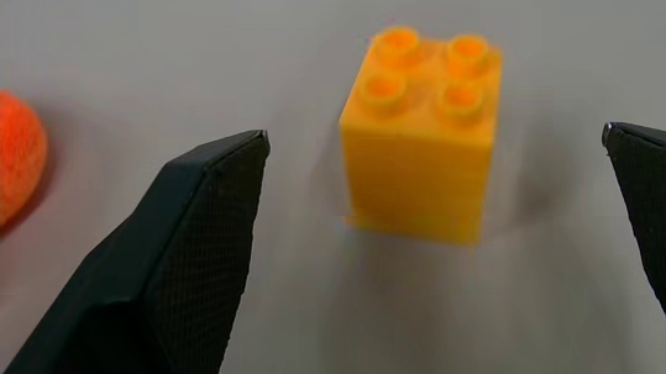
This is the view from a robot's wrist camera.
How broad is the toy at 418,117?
0.033 m
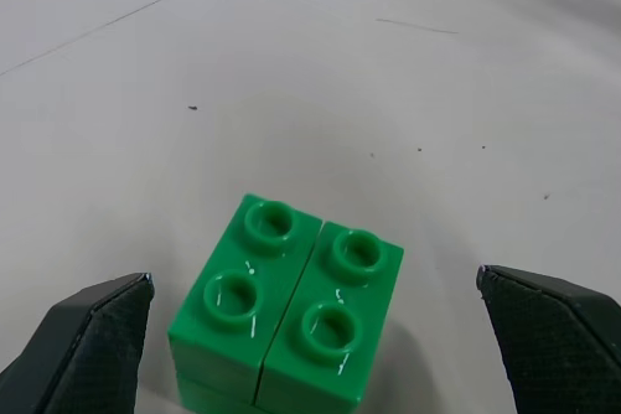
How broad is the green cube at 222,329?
0.016 m
